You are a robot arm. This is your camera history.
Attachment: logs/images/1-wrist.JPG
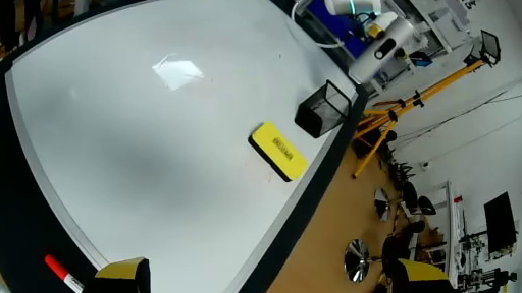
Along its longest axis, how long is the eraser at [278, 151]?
11.6cm

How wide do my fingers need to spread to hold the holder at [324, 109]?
8.6cm

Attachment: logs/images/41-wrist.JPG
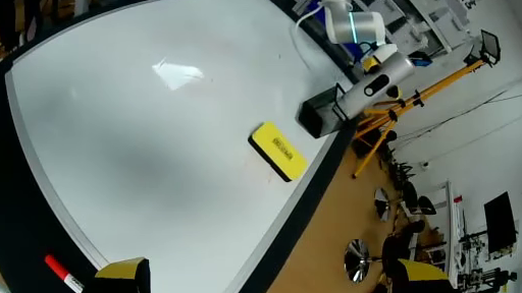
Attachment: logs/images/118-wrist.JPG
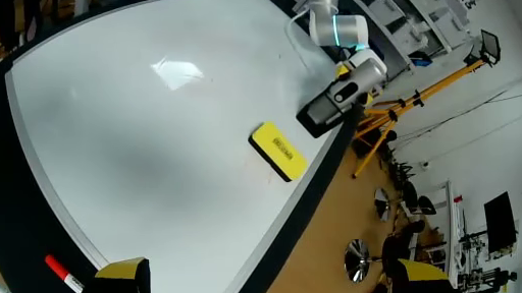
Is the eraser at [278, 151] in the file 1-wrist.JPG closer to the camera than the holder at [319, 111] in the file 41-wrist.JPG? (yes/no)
Yes

